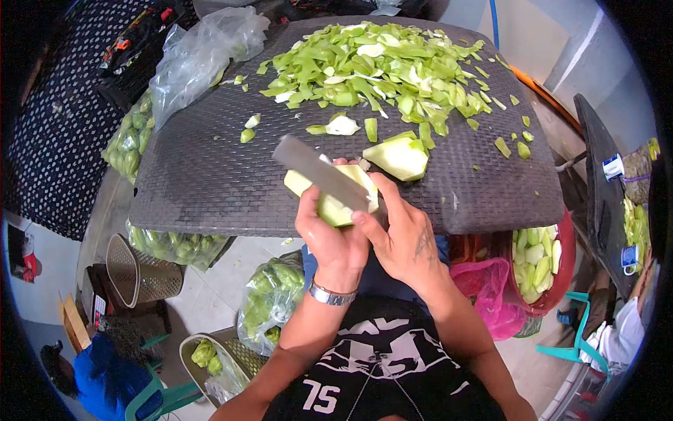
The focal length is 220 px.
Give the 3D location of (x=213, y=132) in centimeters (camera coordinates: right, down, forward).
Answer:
(-29.4, -18.4, 44.0)

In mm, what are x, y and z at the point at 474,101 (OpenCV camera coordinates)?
(332, -257, 392)

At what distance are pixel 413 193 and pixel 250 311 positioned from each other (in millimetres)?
571

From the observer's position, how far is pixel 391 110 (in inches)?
16.05

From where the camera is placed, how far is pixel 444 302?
0.830 feet

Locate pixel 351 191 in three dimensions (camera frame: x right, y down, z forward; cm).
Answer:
(2.0, -2.1, 25.7)

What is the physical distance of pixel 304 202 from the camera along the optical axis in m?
0.253

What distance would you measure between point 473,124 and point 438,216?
0.236 meters

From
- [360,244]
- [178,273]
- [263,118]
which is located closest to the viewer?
[360,244]

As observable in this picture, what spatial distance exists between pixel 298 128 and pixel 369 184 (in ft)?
0.739

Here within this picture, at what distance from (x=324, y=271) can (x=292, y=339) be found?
150 mm

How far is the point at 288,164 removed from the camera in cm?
20.1

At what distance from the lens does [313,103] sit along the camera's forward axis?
43.0 cm

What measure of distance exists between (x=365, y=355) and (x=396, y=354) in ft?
0.164

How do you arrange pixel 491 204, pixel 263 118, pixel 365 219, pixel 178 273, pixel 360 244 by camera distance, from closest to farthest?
pixel 365 219 → pixel 360 244 → pixel 491 204 → pixel 263 118 → pixel 178 273

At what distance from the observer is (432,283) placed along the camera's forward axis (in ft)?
0.830

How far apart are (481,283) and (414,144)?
572 mm

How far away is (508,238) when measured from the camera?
0.477 m

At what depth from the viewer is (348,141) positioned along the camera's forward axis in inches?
15.85

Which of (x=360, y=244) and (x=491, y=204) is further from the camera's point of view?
(x=491, y=204)

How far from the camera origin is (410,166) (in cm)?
34.2

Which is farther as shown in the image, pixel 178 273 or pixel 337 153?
pixel 178 273

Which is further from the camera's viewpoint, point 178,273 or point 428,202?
point 178,273
